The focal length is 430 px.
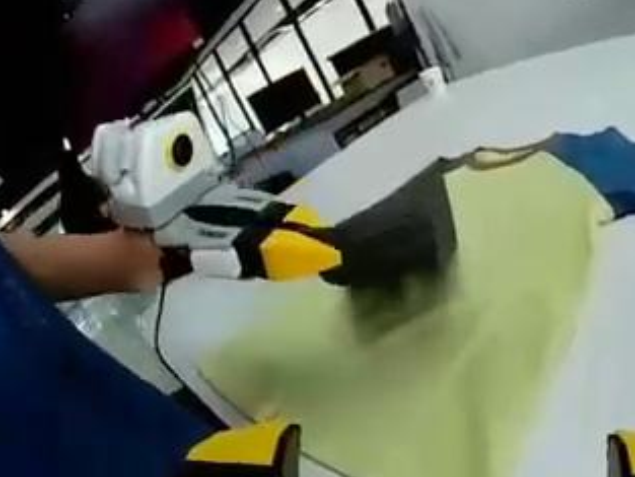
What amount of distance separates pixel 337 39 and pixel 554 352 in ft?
15.066

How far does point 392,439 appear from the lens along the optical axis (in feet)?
0.744

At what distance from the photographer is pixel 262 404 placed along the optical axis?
33.3 centimetres

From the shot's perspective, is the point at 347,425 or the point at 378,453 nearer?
the point at 378,453

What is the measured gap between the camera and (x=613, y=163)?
1.084ft

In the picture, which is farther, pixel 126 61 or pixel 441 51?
pixel 441 51

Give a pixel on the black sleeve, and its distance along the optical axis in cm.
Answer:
[400, 248], 26.7 cm

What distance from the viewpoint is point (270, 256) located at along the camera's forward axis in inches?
10.46

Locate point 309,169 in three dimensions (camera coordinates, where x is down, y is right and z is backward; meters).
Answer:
(-0.468, -0.064, -2.927)

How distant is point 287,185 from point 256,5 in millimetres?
2992

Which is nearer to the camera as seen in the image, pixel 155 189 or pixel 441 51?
pixel 155 189

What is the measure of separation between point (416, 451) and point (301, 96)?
3.421 metres

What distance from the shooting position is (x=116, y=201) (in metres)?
0.295

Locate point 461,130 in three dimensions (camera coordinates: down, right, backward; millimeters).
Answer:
(-194, 251, -714)

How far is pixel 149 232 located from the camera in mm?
304

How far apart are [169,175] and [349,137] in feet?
8.109

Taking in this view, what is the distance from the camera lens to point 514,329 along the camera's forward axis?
24.1cm

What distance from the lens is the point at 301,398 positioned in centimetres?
31.1
